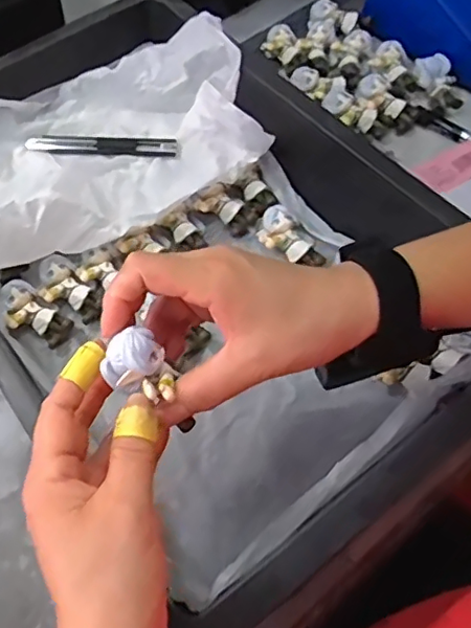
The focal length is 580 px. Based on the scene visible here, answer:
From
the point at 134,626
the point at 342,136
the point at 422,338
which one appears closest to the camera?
the point at 134,626

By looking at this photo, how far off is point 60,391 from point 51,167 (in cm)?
28.2

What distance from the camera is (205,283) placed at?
283 millimetres

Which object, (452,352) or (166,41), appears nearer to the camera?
(452,352)

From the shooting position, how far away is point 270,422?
0.421 metres

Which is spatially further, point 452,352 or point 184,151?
point 184,151

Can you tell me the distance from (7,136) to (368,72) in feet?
1.143

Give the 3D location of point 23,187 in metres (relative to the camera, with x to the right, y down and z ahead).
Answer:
(-0.178, -0.106, 0.465)

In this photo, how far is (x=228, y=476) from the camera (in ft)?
1.323

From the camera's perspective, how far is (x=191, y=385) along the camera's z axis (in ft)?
0.950

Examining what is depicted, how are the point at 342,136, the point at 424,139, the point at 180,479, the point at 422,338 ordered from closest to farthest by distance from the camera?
the point at 422,338 < the point at 180,479 < the point at 342,136 < the point at 424,139

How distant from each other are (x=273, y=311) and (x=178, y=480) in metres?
0.165

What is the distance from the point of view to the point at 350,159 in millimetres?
444

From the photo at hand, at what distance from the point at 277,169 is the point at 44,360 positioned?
25.2cm

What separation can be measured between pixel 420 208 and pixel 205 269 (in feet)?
0.657

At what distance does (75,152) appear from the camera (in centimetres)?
50.1

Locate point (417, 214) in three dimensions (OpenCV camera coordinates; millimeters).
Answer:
(122, -70, 424)

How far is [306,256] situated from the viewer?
48.0 centimetres

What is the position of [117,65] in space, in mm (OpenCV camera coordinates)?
(-105, -220, 498)

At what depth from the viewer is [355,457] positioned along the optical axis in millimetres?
365

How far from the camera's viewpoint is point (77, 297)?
44.0 cm

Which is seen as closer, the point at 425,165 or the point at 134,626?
the point at 134,626

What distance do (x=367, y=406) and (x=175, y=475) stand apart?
0.470ft
